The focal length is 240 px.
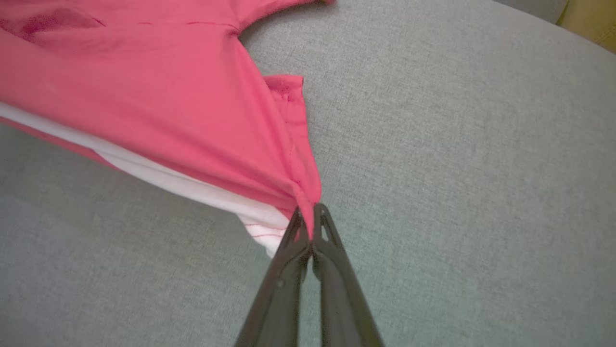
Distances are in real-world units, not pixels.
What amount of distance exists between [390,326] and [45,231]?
0.27 metres

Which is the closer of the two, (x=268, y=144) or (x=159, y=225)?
(x=268, y=144)

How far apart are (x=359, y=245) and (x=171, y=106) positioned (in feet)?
0.51

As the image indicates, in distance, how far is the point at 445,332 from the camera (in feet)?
0.53

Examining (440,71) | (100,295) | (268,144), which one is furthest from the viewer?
(440,71)

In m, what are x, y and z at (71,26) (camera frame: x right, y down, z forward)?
(-0.194, -0.136, 0.181)

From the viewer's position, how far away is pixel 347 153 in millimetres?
181

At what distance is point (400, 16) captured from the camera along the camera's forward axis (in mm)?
219

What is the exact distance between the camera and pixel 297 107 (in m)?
0.18

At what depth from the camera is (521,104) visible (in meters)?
0.20

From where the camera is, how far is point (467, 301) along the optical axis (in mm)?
164

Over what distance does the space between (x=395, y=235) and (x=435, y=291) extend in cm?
4.7

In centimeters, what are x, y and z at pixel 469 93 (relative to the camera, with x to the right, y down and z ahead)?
(13.8, -8.5, 19.9)

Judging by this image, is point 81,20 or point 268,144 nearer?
point 268,144

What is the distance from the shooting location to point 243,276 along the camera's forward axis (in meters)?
0.17

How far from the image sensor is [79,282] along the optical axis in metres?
0.17

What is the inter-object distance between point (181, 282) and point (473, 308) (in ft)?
0.68

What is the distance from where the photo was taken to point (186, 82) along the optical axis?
160mm

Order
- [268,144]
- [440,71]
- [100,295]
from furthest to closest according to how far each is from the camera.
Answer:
[440,71] > [100,295] > [268,144]

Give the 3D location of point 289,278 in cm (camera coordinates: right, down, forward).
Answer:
(-0.5, 2.5, 7.0)

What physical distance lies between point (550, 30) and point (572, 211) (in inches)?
8.01

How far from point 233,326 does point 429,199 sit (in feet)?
0.55
